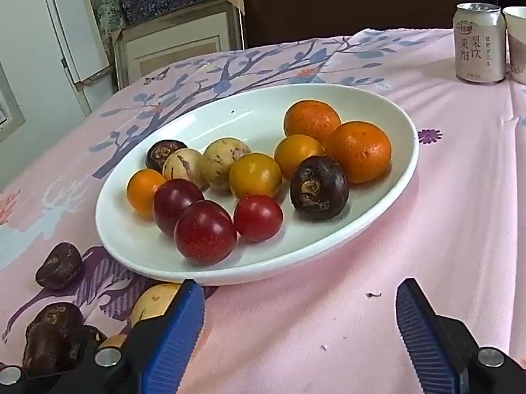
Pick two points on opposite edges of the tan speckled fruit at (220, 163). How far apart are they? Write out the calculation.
Real size ≈ 4.0 cm
Opposite edges: (209, 183), (234, 138)
Apparent size = sqrt((234 - 209)^2 + (183 - 138)^2) = 51 px
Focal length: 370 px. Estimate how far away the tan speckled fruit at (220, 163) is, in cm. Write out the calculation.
Depth = focal length * real size / apparent size = 370 * 4.0 / 51 = 29.0 cm
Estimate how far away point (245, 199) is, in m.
0.22
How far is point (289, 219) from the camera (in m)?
0.24
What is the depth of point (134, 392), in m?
0.07
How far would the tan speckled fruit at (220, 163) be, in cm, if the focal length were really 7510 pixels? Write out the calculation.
Depth = focal length * real size / apparent size = 7510 * 4.0 / 51 = 589.0 cm
